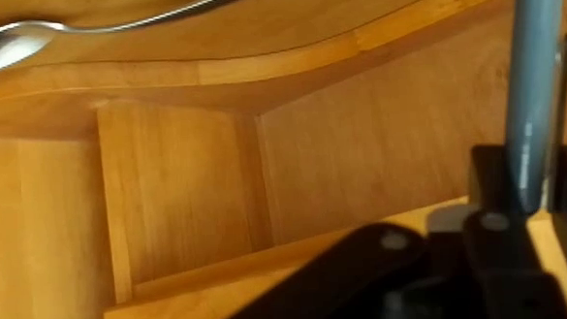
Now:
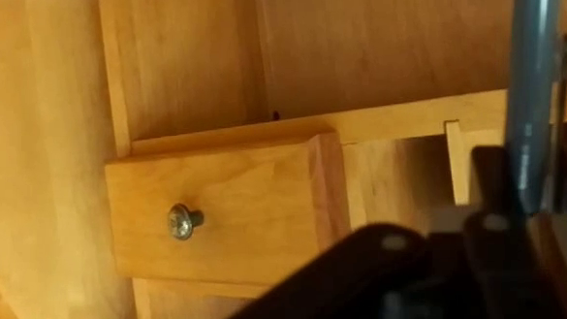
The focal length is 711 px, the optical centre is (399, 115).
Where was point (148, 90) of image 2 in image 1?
[151, 229]
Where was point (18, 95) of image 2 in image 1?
[5, 247]
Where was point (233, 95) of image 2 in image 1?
[237, 233]
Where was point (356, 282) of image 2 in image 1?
on the gripper
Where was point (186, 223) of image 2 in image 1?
out of view
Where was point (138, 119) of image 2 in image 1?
[140, 261]
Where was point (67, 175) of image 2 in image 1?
out of view
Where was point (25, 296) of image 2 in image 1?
out of view
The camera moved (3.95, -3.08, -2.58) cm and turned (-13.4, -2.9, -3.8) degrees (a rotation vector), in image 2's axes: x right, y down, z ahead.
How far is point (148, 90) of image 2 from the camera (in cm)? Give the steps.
Match in image 1: (151, 229)
Lens distortion: small
Corrected for the turn = (151, 229) rotated by (13.4, 2.9, 3.8) degrees = (191, 46)
Shift in y = 46 - 90 = -44 px
Pixels from centre = 46 - 115 = -69 px
Depth = (focal length * move down - pixels from centre * move ahead) / shift = (711 * (-3.08) - (-69) * (-2.58)) / (-44) = (-2189.88 - 178.02) / (-44) = -2367.9 / (-44) = 53.8 cm
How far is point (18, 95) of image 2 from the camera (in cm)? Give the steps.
Match in image 1: (5, 247)
Lens distortion: small
Corrected for the turn = (5, 247) rotated by (13.4, 2.9, 3.8) degrees = (53, 54)
Shift in y = 54 - 95 = -41 px
Pixels from centre = 54 - 115 = -61 px
Depth = (focal length * move down - pixels from centre * move ahead) / shift = (711 * (-3.08) - (-61) * (-2.58)) / (-41) = (-2189.88 - 157.38) / (-41) = -2347.26 / (-41) = 57.3 cm
